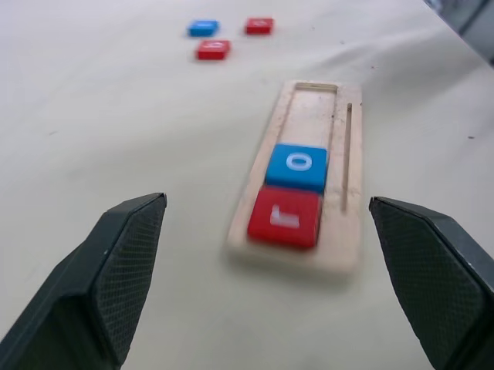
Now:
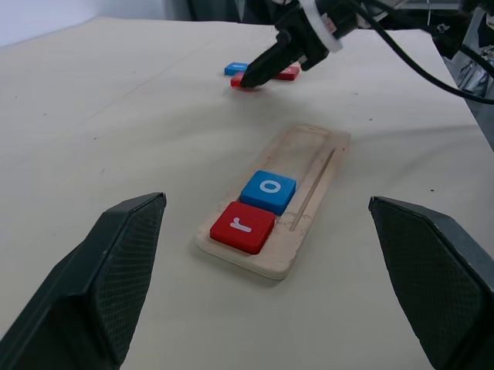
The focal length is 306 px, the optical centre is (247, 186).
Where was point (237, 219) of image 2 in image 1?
moved
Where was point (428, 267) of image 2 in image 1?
on the gripper
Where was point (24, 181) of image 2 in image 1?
out of view
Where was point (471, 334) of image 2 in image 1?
on the gripper
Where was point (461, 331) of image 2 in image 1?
on the gripper
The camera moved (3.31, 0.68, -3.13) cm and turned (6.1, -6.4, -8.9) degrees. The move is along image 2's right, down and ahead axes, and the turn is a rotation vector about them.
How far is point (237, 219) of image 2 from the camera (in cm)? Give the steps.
Match in image 1: it moved, so can't triangulate
Estimated depth ≈ 19.8 cm
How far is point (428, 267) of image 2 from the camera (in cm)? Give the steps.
Match in image 1: it moves with the camera, so can't triangulate
Estimated depth ≈ 7.1 cm
